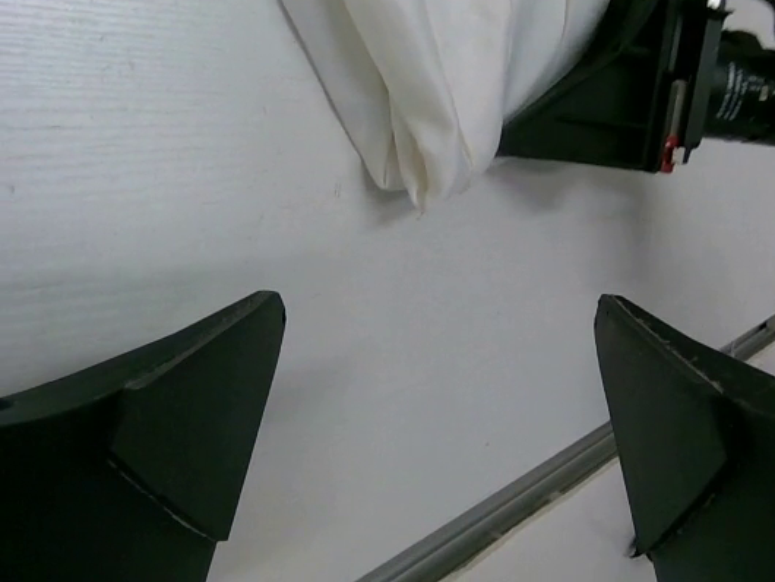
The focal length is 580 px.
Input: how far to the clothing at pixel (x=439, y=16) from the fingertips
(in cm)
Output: 16.8 centimeters
